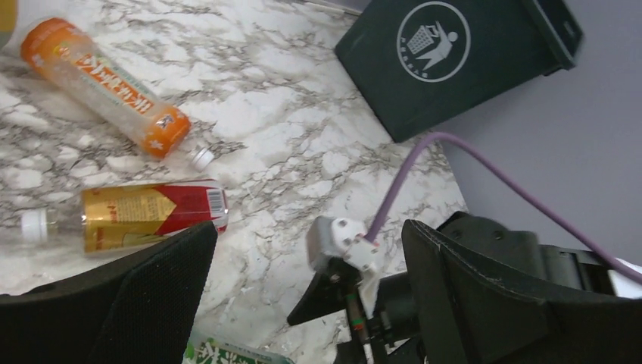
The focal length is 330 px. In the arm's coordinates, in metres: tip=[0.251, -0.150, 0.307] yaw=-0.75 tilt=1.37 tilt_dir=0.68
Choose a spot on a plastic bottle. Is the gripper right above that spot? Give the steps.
Plastic bottle: at (126, 216)
Going straight down, the gripper lands at: (167, 297)
Offset right in the picture: about -0.064 m
Offset up in the picture: about 0.064 m
Picture right, in the arm's axes = (cos(yaw), sin(yaw)) = (cos(-0.75), sin(-0.75)) = (0.732, -0.682)
Picture up, in the arm's axes = (-sin(yaw), cos(yaw)) = (0.682, 0.732)
Move = offset right * picture right + offset up * picture up = -0.064 * (0.732, -0.682) + 0.064 * (0.682, 0.732) = (-0.003, 0.090) m
Goal = tip + move = (0.251, -0.150) + (-0.003, 0.090) = (0.248, -0.060) m
Length of the move = sqrt((-0.003)^2 + 0.090^2) = 0.090 m
Lined up (within 0.02 m)? 0.090 >= 0.02, so no
